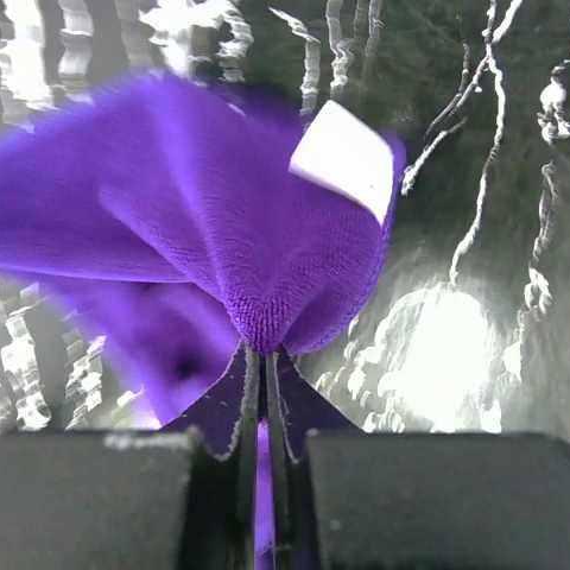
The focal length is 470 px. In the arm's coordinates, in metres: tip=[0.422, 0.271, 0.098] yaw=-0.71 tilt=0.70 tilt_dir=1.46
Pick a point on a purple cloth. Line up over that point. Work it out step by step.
Purple cloth: at (151, 204)
Going straight down, the gripper lands at: (343, 279)
Offset right in the picture ~ -0.056 m
Offset up in the picture ~ 0.041 m
Picture right, in the arm's axes = (cos(yaw), sin(yaw)) = (cos(-0.71), sin(-0.71)) = (0.758, -0.652)
Picture up, in the arm's axes = (-sin(yaw), cos(yaw)) = (0.652, 0.758)
Move = offset right * picture right + offset up * picture up = -0.056 * (0.758, -0.652) + 0.041 * (0.652, 0.758) = (-0.016, 0.068) m
Goal = tip + move = (0.422, 0.271) + (-0.016, 0.068) = (0.406, 0.339) m
Distance to move = sqrt((-0.016)**2 + 0.068**2) = 0.070 m
Already lined up (within 0.02 m)? 0.070 >= 0.02, so no
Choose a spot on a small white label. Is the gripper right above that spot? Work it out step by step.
Small white label: at (341, 154)
Going straight down, the gripper lands at: (343, 279)
Offset right in the picture ~ 0.005 m
Offset up in the picture ~ 0.058 m
Picture right, in the arm's axes = (cos(yaw), sin(yaw)) = (cos(-0.71), sin(-0.71)) = (0.758, -0.652)
Picture up, in the arm's axes = (-sin(yaw), cos(yaw)) = (0.652, 0.758)
Move = offset right * picture right + offset up * picture up = 0.005 * (0.758, -0.652) + 0.058 * (0.652, 0.758) = (0.042, 0.041) m
Goal = tip + move = (0.422, 0.271) + (0.042, 0.041) = (0.464, 0.312) m
Distance to move = sqrt(0.042**2 + 0.041**2) = 0.059 m
Lined up (within 0.02 m)? 0.059 >= 0.02, so no
